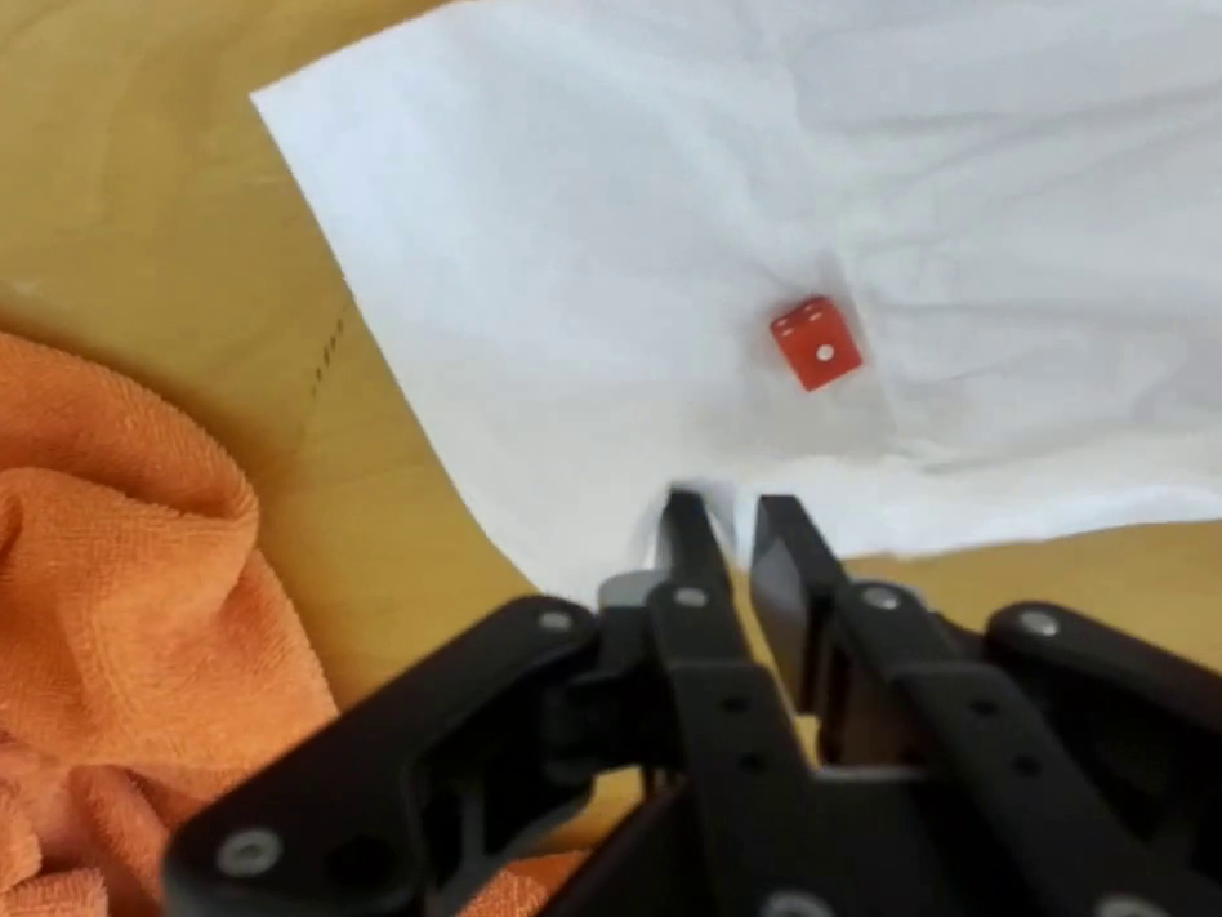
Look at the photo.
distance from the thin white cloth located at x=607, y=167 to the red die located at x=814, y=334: 6 cm.
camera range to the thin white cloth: 21 cm.
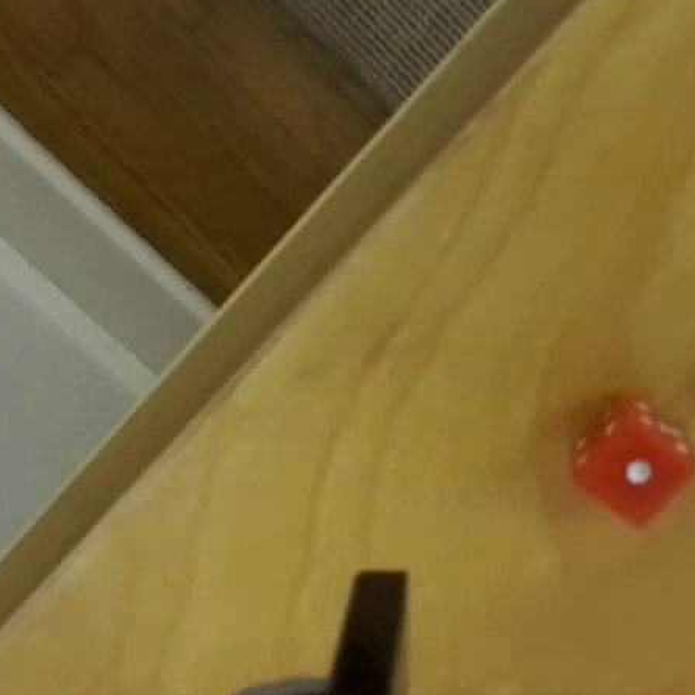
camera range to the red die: 19 cm.
